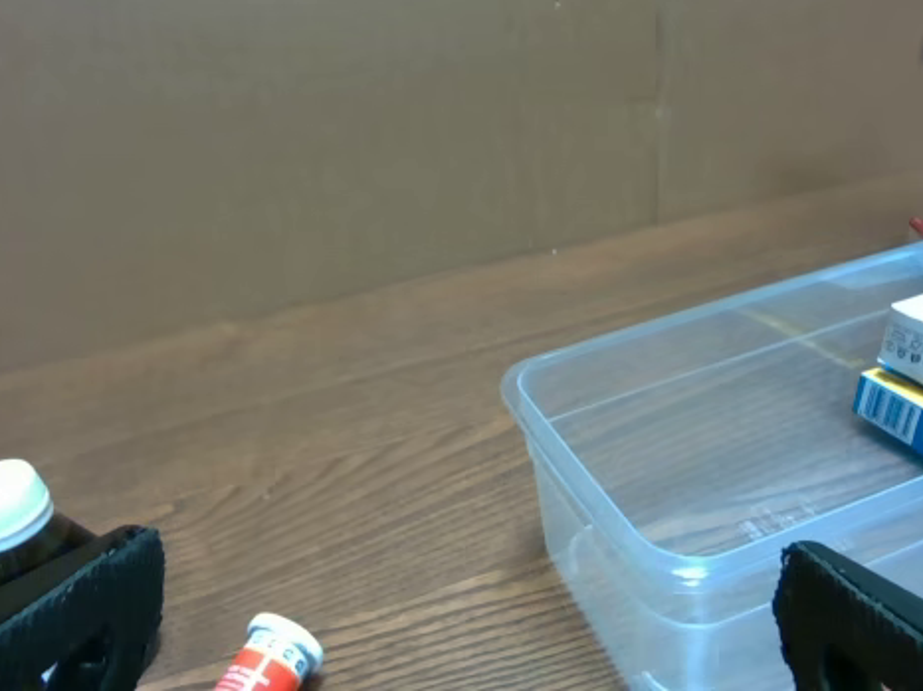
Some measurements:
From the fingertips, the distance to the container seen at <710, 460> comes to 29.5 centimetres.
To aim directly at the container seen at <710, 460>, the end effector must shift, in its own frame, down.
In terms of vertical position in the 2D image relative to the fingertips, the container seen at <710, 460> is further up.
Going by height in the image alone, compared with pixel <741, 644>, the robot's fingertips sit higher.
